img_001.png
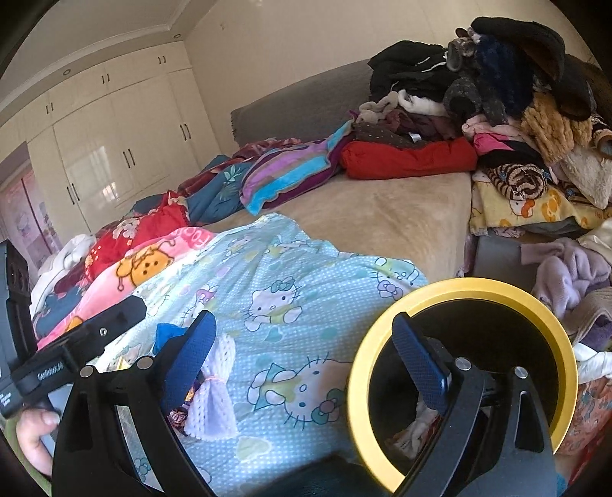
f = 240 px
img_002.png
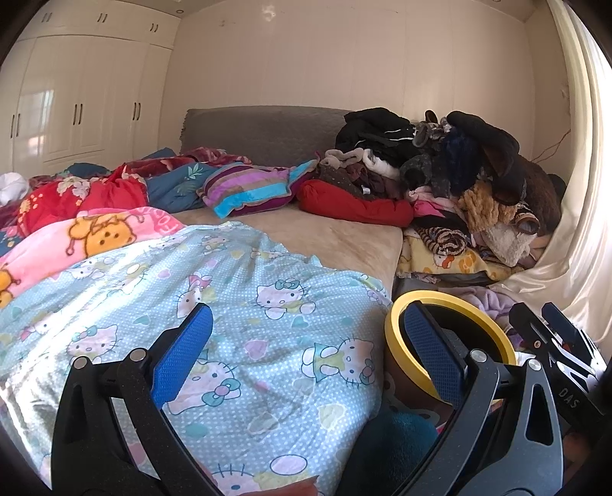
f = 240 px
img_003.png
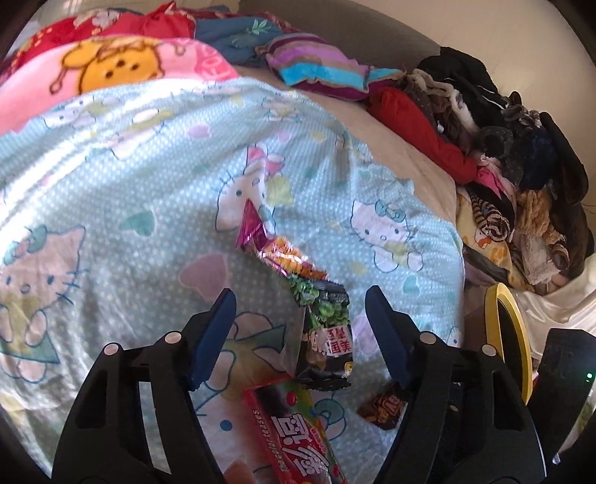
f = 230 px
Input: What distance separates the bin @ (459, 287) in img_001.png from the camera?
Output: 9.8 inches.
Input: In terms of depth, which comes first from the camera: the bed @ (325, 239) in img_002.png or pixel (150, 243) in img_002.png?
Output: Pixel (150, 243) in img_002.png.
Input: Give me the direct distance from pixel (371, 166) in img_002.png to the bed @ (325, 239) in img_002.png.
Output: 20.6 inches.
